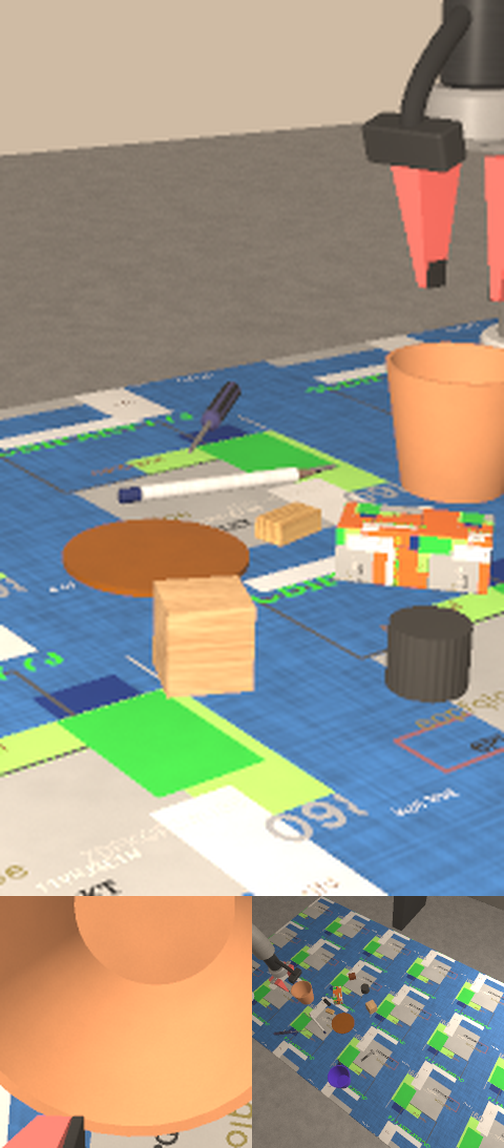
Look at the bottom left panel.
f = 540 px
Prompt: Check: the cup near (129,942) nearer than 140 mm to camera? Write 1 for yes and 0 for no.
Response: 0

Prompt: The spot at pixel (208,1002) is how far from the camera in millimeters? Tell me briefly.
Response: It's roughly 177 mm from the lens.

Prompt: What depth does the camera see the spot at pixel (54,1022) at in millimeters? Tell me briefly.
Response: The depth is 163 mm.

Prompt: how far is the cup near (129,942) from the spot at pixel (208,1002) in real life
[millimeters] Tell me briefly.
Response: Somewhere around 40 mm.

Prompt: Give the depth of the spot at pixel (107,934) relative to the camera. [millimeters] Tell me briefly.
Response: Depth: 197 mm.

